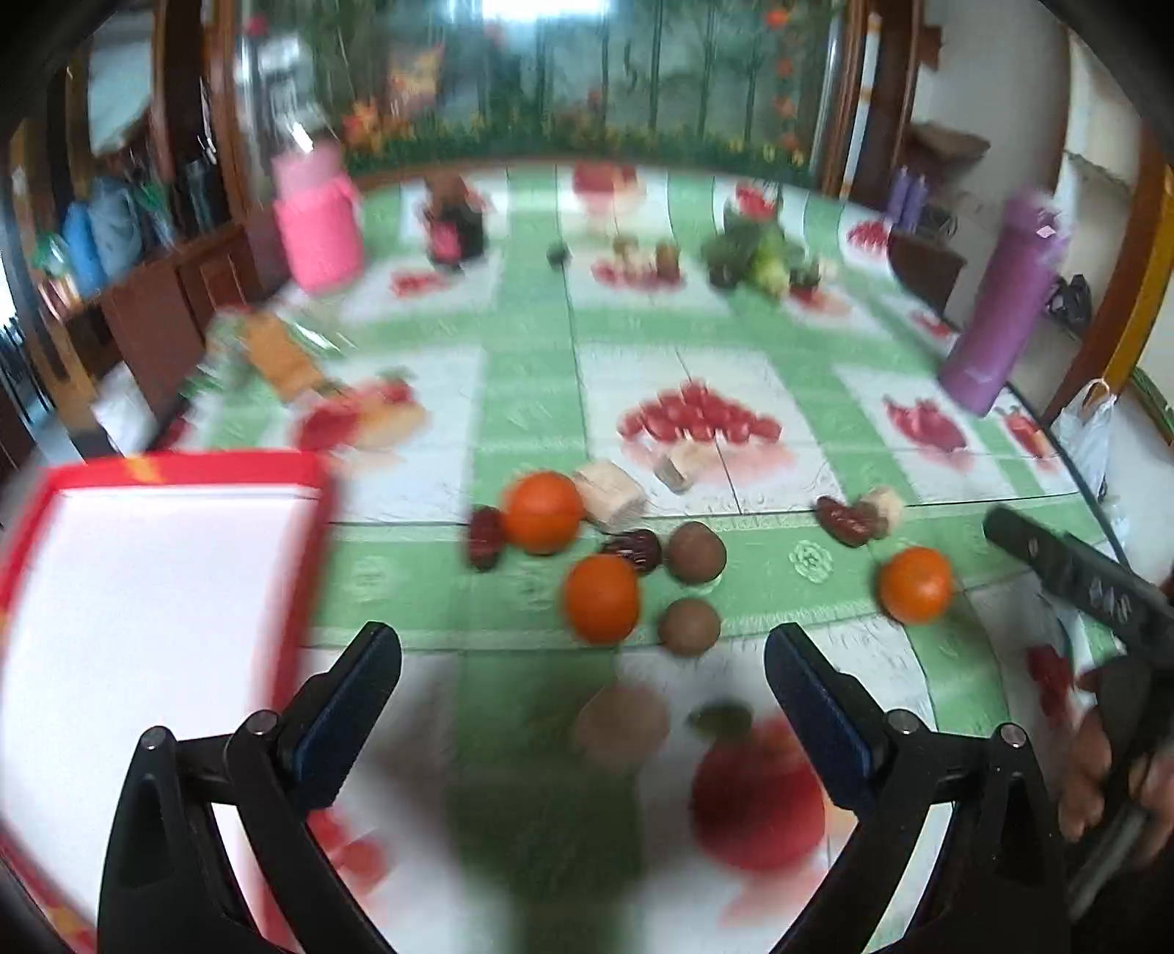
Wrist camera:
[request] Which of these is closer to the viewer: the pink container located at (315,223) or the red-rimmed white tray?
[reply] red-rimmed white tray
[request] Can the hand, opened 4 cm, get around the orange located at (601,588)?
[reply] Yep.
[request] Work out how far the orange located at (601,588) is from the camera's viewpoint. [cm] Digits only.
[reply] 14.6
